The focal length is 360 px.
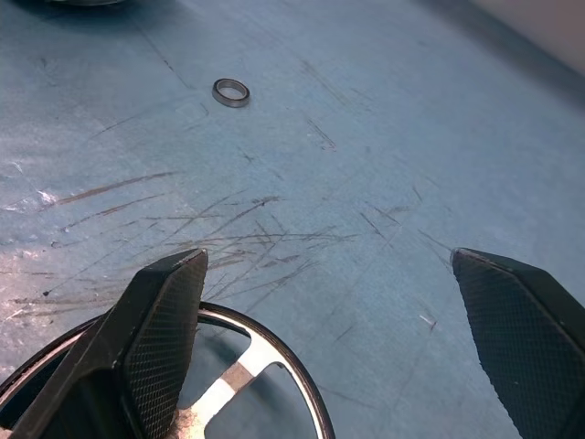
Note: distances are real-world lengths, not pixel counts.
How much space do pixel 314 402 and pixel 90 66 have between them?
18.2 centimetres

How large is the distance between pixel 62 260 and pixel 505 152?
28.4cm

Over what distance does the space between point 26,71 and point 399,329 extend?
0.652 ft

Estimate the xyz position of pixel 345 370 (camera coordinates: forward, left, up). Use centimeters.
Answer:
(12.8, -2.0, -5.3)

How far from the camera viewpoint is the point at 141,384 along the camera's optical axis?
2.49 inches

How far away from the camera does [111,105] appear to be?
0.539 feet

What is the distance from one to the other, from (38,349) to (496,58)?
0.451 meters

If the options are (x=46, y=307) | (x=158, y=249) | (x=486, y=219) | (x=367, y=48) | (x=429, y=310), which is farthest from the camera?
(x=367, y=48)

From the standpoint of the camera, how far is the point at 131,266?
0.406ft

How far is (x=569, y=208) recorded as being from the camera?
248mm

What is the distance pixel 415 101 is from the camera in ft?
0.866

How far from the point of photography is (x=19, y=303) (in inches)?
4.18

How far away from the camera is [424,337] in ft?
0.485

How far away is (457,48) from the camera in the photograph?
0.355m

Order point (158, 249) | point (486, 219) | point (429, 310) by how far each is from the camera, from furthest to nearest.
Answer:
point (486, 219)
point (429, 310)
point (158, 249)

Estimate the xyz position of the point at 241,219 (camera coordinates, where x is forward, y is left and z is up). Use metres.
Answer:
(0.151, 0.019, 0.001)

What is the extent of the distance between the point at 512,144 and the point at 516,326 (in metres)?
0.248

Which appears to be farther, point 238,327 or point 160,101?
point 160,101

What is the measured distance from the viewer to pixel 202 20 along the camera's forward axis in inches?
9.22

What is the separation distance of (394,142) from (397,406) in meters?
0.152

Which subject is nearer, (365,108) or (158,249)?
(158,249)

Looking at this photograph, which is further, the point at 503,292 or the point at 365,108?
the point at 365,108

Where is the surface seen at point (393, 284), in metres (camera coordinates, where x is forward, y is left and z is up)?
(0.158, -0.046, -0.028)
